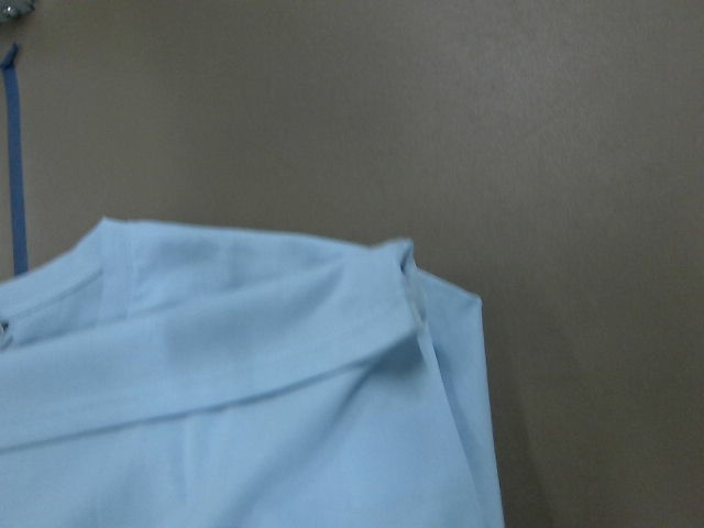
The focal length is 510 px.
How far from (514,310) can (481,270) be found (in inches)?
0.91

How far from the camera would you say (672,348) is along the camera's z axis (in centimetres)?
20.7

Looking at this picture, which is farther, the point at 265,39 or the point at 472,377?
the point at 265,39

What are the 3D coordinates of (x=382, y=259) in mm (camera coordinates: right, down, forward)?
(13, -2, 235)

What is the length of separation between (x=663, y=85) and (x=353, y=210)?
152 millimetres

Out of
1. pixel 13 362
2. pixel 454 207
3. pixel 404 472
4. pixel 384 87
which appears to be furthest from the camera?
pixel 13 362

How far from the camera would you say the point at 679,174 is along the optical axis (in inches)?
8.62

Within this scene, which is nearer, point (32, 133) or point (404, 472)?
point (404, 472)

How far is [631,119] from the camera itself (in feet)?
0.750

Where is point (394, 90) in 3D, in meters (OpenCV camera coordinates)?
(0.021, -0.088, 0.261)

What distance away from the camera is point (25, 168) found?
12.38 inches

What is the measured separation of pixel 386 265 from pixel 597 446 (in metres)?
0.115

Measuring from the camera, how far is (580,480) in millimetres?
207

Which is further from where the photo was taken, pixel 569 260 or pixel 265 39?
pixel 265 39

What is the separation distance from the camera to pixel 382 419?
223 mm

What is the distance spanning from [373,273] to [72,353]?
17.3 centimetres

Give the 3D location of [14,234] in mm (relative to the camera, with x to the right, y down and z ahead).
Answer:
(-205, -17, 307)

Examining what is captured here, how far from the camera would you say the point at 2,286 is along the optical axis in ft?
0.988

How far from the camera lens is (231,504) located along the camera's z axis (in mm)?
234

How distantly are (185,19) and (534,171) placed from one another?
22.3 centimetres

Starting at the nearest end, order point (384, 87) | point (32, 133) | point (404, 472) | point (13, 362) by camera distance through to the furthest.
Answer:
point (404, 472), point (384, 87), point (13, 362), point (32, 133)

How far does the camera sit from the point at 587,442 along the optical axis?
0.209 meters

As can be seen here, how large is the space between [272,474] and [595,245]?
17.7 centimetres
